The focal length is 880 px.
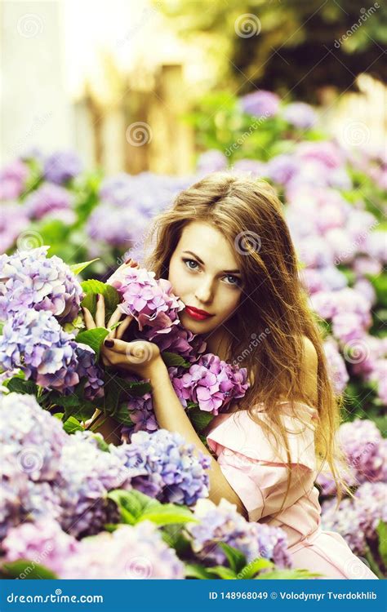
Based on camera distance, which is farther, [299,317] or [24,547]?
[299,317]

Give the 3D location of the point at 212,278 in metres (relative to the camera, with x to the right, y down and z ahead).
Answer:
(0.04, -0.06, 2.05)

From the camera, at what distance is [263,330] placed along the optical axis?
7.25ft

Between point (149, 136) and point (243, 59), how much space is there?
5.54 ft

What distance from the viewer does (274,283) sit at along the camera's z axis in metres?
2.23

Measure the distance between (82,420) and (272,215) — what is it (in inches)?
27.9

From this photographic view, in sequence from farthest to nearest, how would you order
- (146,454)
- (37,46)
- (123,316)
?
1. (37,46)
2. (123,316)
3. (146,454)

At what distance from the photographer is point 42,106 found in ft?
30.6

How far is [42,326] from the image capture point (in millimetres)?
1716

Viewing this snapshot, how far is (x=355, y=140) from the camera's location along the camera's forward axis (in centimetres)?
722

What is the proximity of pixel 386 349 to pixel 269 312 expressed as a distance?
193 cm

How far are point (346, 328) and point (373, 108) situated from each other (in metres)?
7.89

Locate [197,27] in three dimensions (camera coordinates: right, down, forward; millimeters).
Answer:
(53, -3264, 10297)

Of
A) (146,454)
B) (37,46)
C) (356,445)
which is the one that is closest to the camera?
(146,454)

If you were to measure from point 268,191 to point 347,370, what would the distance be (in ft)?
5.72

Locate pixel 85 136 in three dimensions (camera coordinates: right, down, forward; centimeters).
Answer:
(-123, -193, 1002)

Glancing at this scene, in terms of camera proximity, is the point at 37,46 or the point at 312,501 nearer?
the point at 312,501

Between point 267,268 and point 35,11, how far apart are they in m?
7.95

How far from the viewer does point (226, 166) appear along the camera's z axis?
5.21 metres

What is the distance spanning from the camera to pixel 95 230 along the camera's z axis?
463cm

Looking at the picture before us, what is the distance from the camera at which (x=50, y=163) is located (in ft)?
18.1

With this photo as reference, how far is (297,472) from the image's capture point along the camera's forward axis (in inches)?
81.3

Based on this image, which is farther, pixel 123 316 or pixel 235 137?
pixel 235 137
